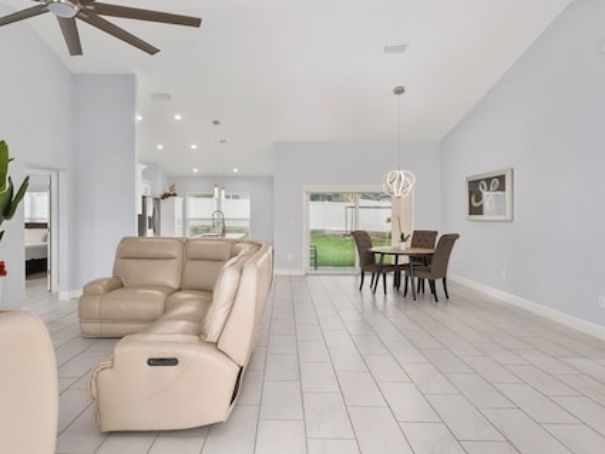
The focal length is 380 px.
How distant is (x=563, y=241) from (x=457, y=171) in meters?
3.23

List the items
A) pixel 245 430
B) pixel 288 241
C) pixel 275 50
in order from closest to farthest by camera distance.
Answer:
pixel 245 430
pixel 275 50
pixel 288 241

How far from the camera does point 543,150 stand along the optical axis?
5275 mm

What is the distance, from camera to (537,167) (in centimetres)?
540

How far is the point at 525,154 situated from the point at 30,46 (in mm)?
6895

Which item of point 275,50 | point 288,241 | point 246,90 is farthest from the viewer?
point 288,241

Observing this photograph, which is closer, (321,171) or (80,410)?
(80,410)

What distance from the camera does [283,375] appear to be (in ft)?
10.5

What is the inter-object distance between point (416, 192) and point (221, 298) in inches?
280

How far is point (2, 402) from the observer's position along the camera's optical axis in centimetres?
97

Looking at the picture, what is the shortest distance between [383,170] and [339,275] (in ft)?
8.36

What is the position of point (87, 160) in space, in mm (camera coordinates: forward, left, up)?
(5844, 3404, 1060)

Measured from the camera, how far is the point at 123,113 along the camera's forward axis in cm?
581

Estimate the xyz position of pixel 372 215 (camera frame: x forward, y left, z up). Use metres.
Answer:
(9.17, -1.61, 0.28)

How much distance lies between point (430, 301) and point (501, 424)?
3670 millimetres

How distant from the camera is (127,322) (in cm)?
383

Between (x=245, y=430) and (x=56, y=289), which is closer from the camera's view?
(x=245, y=430)

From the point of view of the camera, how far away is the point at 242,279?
2332 mm

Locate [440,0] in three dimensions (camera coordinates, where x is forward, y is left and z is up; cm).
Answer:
(435, -153, 254)

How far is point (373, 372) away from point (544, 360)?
64.5 inches

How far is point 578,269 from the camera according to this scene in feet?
15.3

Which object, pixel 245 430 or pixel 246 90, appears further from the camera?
pixel 246 90

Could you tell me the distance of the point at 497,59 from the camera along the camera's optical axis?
578cm
